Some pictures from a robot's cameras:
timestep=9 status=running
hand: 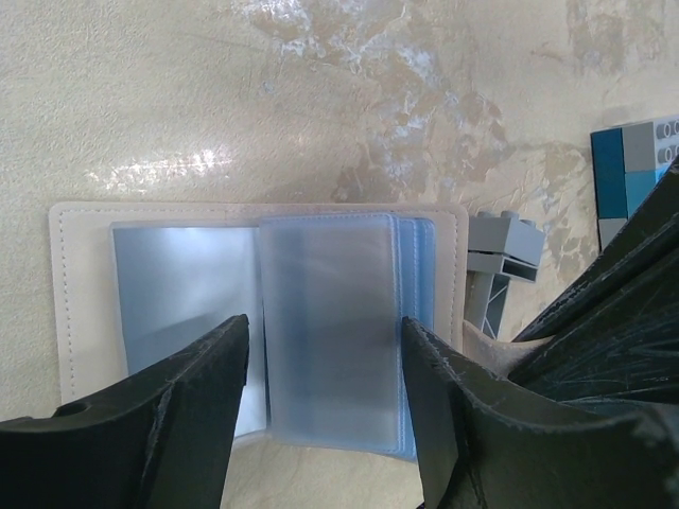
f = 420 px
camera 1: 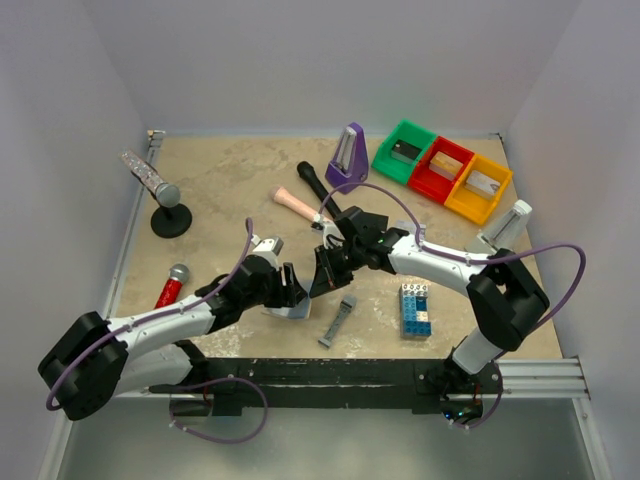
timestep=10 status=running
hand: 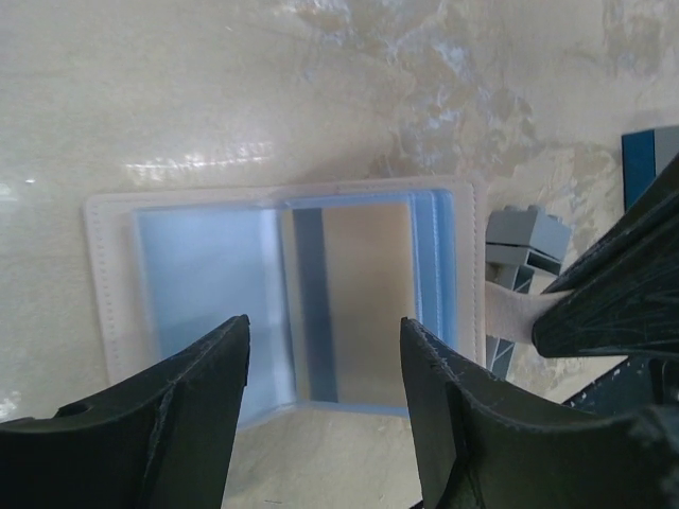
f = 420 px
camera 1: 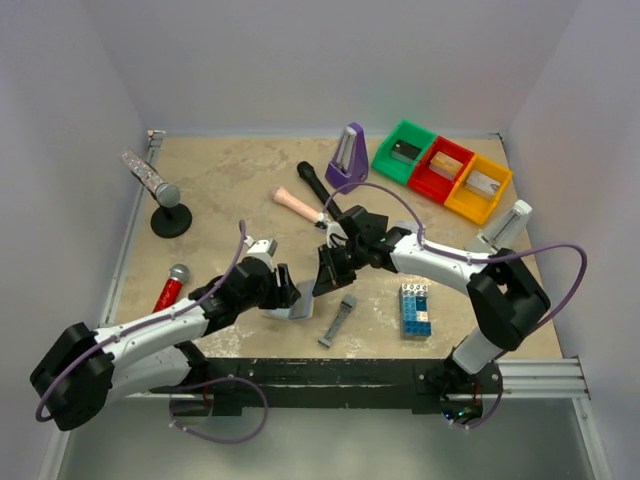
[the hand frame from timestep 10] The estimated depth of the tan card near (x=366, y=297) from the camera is 167 millimetres.
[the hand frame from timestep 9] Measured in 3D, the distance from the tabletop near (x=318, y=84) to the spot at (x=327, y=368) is 122 millimetres.
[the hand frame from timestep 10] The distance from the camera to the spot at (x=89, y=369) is 152 millimetres.
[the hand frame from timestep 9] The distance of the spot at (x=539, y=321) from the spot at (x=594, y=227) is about 233 millimetres.
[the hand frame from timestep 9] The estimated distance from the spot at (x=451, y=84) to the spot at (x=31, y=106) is 190 millimetres.
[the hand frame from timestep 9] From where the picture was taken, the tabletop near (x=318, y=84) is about 184 millimetres away.
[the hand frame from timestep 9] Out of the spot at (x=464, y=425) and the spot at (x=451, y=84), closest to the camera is the spot at (x=464, y=425).
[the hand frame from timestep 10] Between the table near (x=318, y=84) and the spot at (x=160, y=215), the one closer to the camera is the spot at (x=160, y=215).
